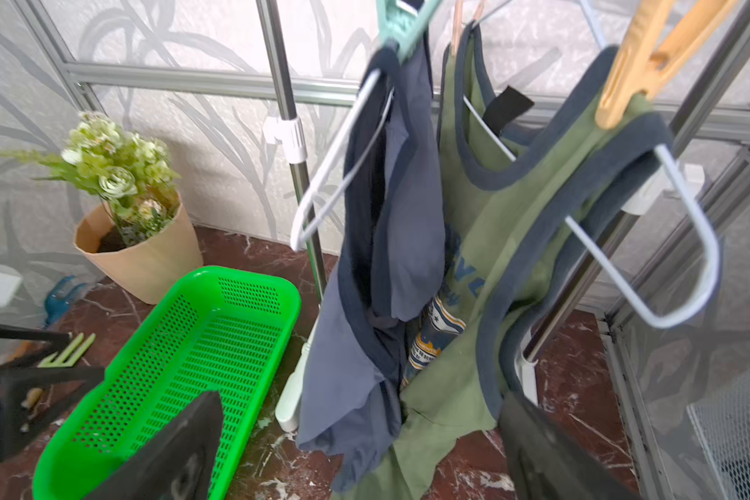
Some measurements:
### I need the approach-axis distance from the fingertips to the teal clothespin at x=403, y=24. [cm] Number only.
10.9

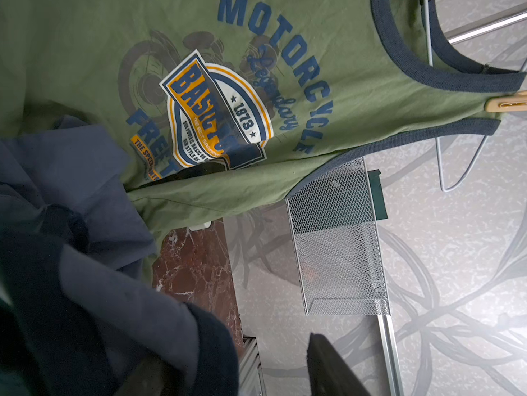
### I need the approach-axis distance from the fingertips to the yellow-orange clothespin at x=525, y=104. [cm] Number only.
21.2

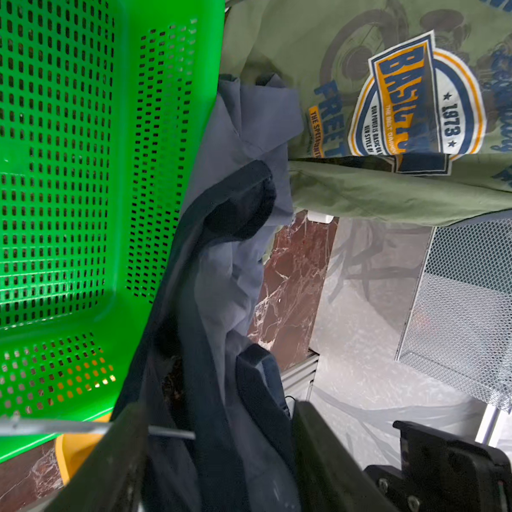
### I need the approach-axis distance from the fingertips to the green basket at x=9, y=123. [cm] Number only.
18.4

